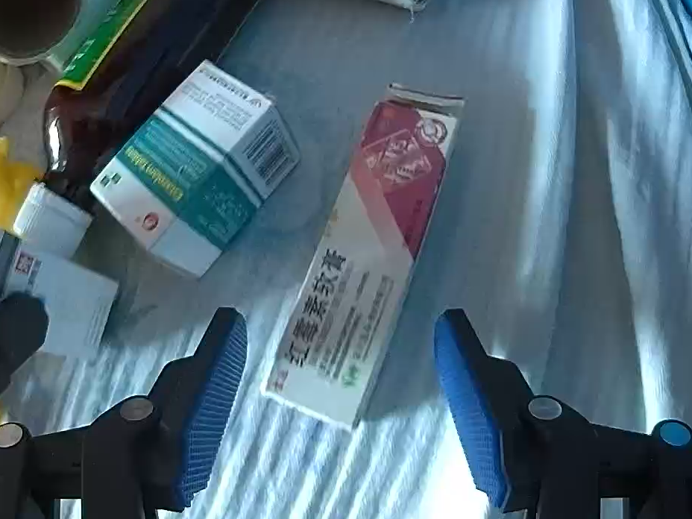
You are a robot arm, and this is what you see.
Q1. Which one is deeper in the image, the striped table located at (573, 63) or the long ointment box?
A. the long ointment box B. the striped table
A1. B

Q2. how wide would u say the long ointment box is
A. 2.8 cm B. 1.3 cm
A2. A

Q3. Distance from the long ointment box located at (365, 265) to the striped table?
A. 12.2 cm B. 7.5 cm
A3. A

